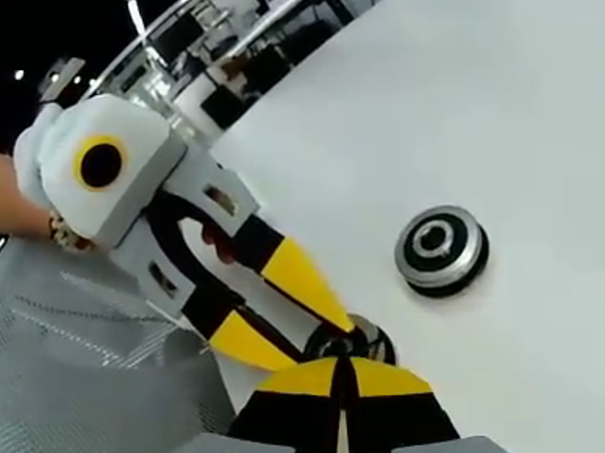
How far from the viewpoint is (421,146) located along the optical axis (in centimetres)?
21.6

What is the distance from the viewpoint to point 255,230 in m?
0.153

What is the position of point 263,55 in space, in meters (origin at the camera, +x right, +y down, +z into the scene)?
(-0.473, -1.852, 3.264)

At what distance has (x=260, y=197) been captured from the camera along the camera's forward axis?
0.319 meters

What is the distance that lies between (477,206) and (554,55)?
15.9 centimetres

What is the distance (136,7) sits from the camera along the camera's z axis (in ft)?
11.817

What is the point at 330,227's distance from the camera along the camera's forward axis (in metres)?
0.225

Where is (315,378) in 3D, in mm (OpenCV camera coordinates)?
(3, 46, 93)

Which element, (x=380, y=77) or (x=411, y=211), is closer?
(x=411, y=211)

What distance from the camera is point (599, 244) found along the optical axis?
0.327 feet

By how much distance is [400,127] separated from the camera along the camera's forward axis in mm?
246

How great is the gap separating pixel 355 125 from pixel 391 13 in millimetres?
355

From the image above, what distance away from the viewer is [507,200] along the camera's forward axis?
14.7 centimetres

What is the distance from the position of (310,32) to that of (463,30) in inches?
90.49

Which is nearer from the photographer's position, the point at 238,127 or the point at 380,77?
the point at 380,77

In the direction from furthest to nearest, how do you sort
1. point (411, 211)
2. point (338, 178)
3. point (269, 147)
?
point (269, 147), point (338, 178), point (411, 211)

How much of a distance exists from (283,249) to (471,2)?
16.67 inches

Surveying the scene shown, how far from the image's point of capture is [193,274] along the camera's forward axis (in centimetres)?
16.0

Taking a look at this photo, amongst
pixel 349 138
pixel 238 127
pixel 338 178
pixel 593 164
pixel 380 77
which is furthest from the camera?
pixel 238 127

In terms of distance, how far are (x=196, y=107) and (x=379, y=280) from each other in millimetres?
3879

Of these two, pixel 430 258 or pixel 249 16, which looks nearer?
pixel 430 258

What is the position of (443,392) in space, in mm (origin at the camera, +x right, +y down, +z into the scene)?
(55, 70, 115)

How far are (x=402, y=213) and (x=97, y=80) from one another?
5.949m
